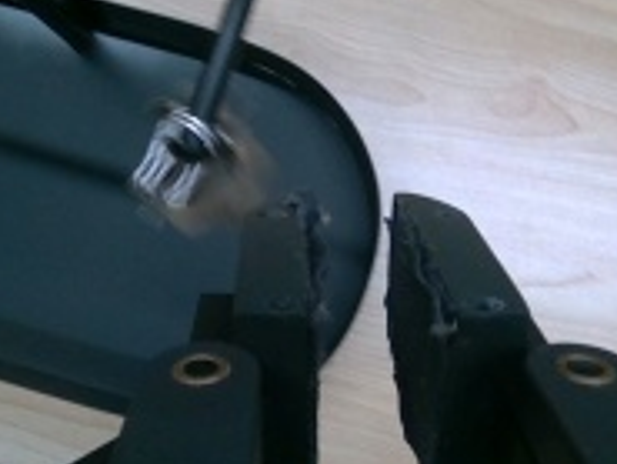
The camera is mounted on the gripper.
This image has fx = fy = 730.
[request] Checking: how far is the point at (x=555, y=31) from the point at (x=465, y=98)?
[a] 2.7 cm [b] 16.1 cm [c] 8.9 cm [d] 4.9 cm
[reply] d
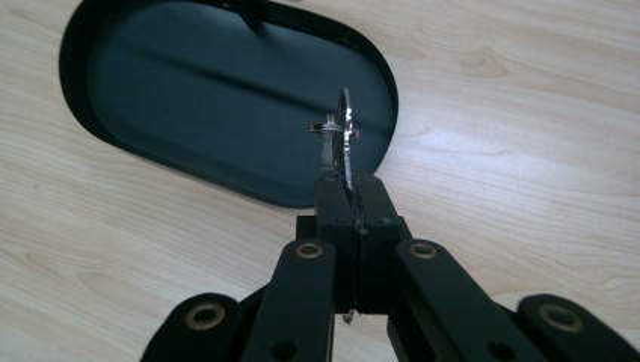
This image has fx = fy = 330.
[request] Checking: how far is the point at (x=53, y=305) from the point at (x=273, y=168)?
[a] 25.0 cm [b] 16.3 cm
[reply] a
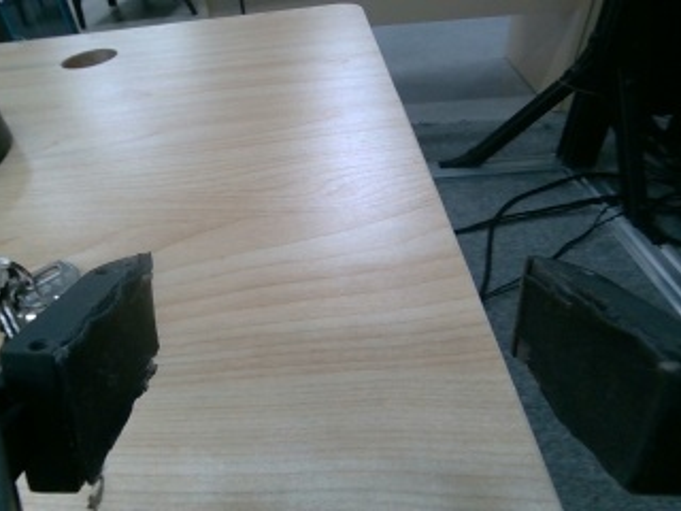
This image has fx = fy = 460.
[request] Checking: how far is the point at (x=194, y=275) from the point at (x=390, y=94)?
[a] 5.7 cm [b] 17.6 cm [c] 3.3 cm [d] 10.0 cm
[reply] b
